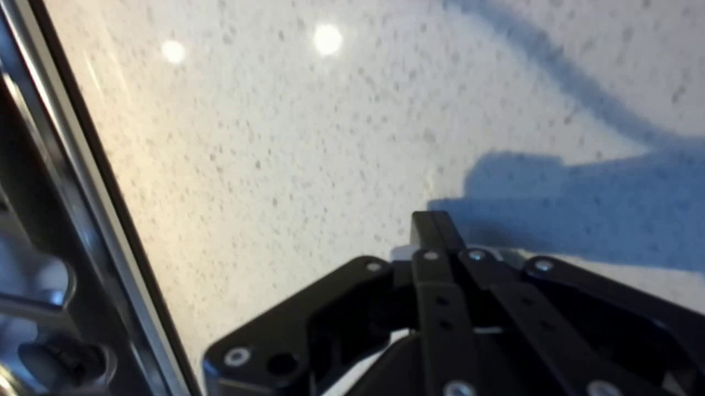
depth of pixel (68, 318):
0.225 metres
pixel (39, 309) vs pixel (614, 150) nearer camera:
pixel (614, 150)
pixel (459, 378) camera distance:
0.072 metres
camera depth of the stove seen at (102, 203):
0.224 metres
depth at pixel (175, 17):
0.169 metres
line length the stove seen at (102, 203) to pixel (614, 150):
0.245 metres
pixel (591, 22) → pixel (39, 309) length:
0.299 metres
nearer to lens (pixel (477, 228) / pixel (591, 22)):
pixel (591, 22)
